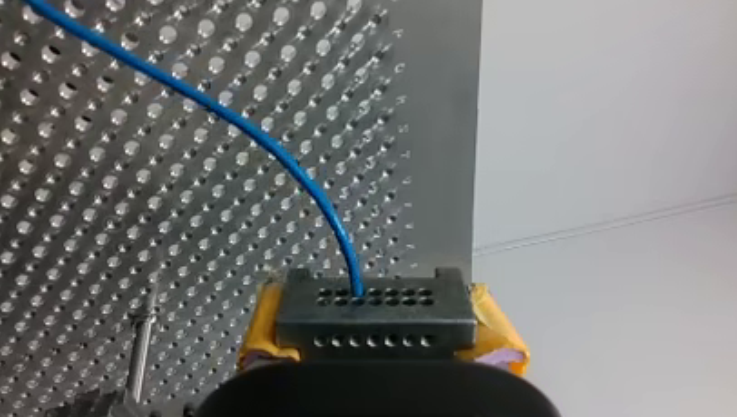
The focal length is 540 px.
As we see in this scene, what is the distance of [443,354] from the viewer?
11.2 centimetres

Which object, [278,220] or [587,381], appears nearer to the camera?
[278,220]

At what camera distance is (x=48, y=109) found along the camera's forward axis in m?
0.302

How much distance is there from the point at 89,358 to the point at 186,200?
16.5cm

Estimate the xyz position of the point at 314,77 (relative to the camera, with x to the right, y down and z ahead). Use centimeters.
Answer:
(-3.1, -7.7, 32.1)

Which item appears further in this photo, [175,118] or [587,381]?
[587,381]

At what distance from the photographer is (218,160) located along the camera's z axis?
339mm

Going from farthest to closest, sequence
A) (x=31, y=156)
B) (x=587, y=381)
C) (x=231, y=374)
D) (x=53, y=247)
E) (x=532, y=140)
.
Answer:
1. (x=587, y=381)
2. (x=532, y=140)
3. (x=231, y=374)
4. (x=53, y=247)
5. (x=31, y=156)

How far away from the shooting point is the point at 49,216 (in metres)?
0.340

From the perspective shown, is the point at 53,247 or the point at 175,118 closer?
the point at 175,118

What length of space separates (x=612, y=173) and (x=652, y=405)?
345mm

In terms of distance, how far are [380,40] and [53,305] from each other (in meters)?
0.286

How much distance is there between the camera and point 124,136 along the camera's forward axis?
31.9 centimetres

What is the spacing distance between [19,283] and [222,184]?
15.6cm

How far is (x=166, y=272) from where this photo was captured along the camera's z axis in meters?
0.382

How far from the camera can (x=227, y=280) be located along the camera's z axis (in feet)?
1.302

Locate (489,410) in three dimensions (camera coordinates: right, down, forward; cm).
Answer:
(1.7, 2.9, 7.7)

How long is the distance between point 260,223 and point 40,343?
190mm

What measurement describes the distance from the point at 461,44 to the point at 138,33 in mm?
179

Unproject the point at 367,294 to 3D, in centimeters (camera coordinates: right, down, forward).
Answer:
(0.0, 1.9, 11.8)

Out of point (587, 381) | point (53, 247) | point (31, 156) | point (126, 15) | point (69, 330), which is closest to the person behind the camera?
point (126, 15)

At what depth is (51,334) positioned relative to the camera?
39.4 cm

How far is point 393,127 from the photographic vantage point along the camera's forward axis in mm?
350
